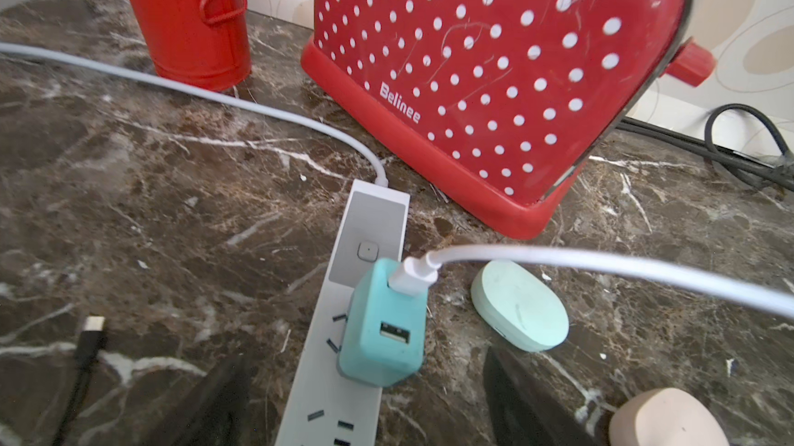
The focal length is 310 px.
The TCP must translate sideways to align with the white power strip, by 0.6 in to the left.
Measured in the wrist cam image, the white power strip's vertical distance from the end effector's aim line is 2.3 in down.
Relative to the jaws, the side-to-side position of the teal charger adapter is 0.2 in to the right.
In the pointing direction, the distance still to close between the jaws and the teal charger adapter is 0.6 in.
